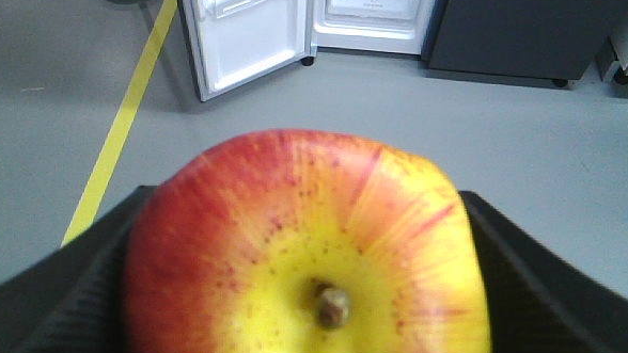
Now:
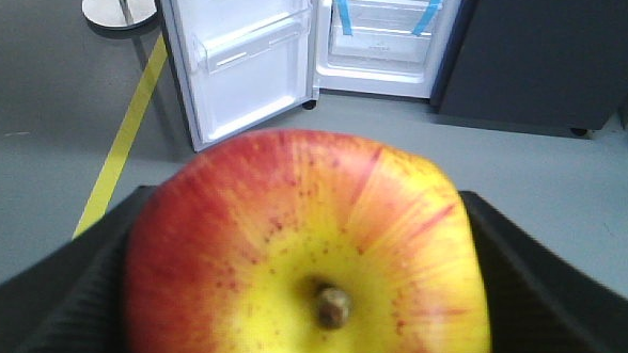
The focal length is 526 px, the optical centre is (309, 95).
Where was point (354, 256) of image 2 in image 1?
moved
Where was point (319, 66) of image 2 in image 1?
[317, 24]
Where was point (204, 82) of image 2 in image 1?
[211, 29]
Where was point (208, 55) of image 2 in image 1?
[216, 2]
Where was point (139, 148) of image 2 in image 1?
[148, 101]
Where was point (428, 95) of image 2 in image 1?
[419, 51]
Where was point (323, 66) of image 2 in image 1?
[320, 24]
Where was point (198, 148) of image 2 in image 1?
[205, 98]
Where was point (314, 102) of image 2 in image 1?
[312, 59]
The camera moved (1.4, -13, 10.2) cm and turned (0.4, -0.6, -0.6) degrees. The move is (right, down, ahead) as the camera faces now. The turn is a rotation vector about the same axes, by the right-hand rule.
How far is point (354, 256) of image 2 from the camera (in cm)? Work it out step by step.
In image 1: it moved, so can't triangulate
Depth ≈ 8.9 cm
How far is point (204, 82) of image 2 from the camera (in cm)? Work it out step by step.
In image 1: (211, 29)
Lens distortion: small
Corrected for the turn = (211, 29) rotated by (-0.4, 0.6, 0.6) degrees = (217, 32)
Parallax in y = 32 − 82 = -50 px
Pixels from centre = 32 − 95 = -63 px
Depth = (focal length × move down − pixels from centre × move ahead) ÷ parallax = (526 × (-13) − (-63) × 10.2) ÷ (-50) = (-6838 − (-642.6)) ÷ (-50) = -6195.4 ÷ (-50) = 123.9 cm
